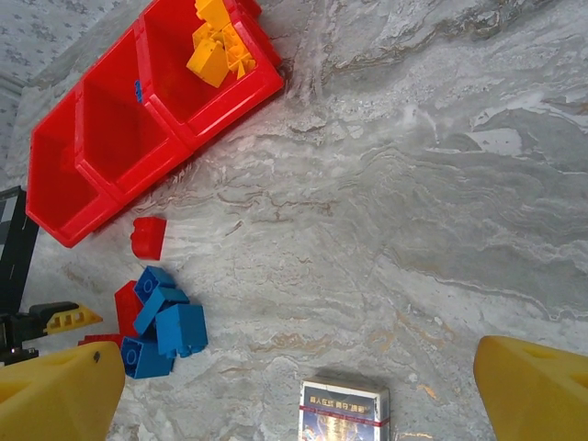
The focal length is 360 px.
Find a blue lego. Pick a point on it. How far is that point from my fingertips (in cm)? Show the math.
Where the fingertips would meet: pixel (299, 356), depth: about 9.3 cm
Blue lego: pixel (180, 325), depth: about 32.1 cm
Forward = object depth - fingertip depth = 32.1 - 9.3 = 22.8 cm
Right of the fingertips: about -10.4 cm
Down from the fingertips: about 5.9 cm
Total distance = sqrt(forward^2 + right^2 + down^2) = sqrt(22.8^2 + (-10.4)^2 + 5.9^2) = 25.7 cm
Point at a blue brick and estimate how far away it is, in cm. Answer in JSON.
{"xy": [153, 277], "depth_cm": 37.1}
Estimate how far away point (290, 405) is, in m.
0.28
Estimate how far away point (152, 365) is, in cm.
33.1
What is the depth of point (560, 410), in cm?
6.5
